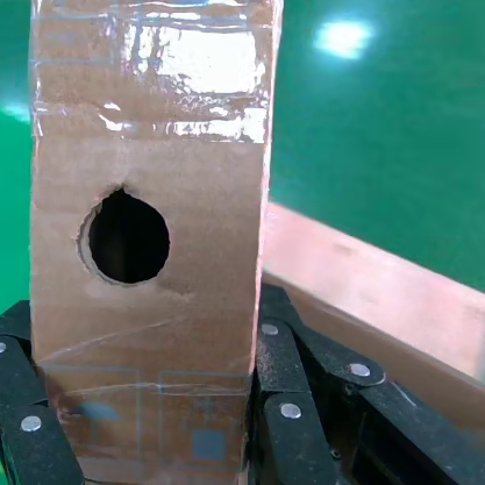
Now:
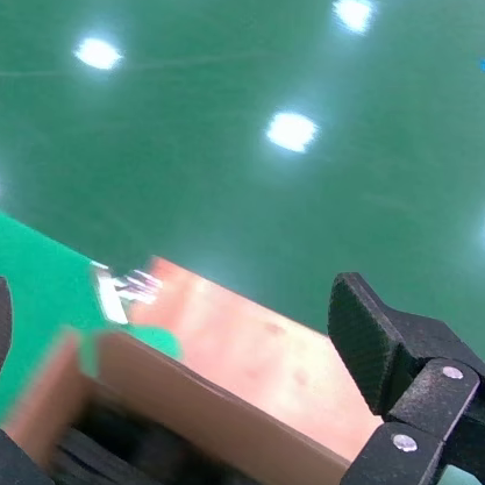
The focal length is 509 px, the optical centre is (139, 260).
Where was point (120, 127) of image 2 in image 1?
hidden
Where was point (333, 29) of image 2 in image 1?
out of view
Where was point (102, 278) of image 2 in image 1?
hidden
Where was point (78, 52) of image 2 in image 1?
out of view
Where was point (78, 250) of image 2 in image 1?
hidden
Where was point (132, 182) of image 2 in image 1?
hidden
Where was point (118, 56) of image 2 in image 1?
out of view
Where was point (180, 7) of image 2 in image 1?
out of view
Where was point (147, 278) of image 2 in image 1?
hidden
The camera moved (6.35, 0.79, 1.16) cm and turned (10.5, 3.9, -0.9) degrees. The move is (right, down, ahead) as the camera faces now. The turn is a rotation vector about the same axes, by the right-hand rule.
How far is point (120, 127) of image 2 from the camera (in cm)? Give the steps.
In image 1: hidden, so can't triangulate
Estimated depth ≈ 65.1 cm
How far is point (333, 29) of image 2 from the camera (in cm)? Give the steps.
In image 1: out of view, so can't triangulate
Estimated depth ≈ 74.1 cm
